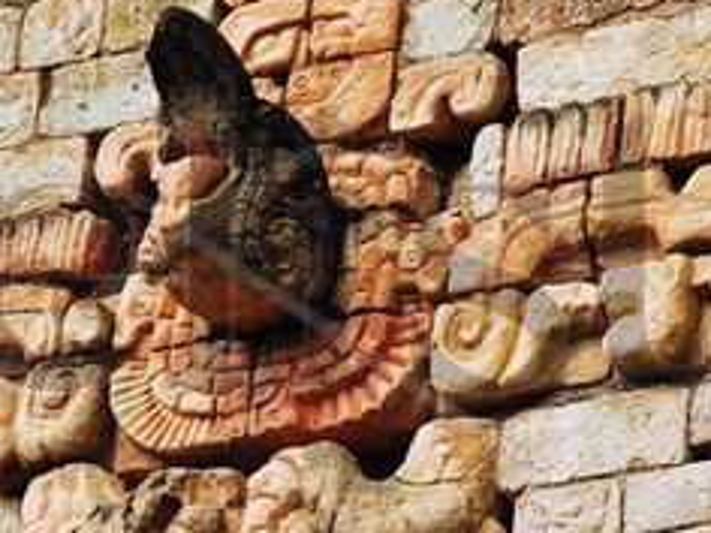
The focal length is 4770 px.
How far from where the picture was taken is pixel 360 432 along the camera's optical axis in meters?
9.04

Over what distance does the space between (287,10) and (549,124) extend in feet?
2.48

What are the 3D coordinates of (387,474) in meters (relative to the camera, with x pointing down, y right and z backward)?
(0.40, 0.06, -9.07)

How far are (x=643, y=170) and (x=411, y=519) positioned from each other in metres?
0.79

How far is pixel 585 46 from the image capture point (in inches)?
361

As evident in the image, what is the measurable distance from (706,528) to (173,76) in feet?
4.67

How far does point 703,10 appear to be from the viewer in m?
9.06

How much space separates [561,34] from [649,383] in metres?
0.82

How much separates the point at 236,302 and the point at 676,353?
920 millimetres

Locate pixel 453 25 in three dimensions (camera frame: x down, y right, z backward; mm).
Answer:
(-474, 192, -9377)

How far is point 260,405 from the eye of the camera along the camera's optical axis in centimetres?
913

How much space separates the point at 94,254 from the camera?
9558 millimetres

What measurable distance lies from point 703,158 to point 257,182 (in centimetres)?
87

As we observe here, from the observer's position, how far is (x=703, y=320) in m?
8.74

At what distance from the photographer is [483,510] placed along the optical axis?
8.78m

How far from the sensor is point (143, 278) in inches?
372

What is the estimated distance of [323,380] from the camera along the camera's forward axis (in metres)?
9.09

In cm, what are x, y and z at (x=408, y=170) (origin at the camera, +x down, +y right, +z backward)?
(-19, 10, -926)
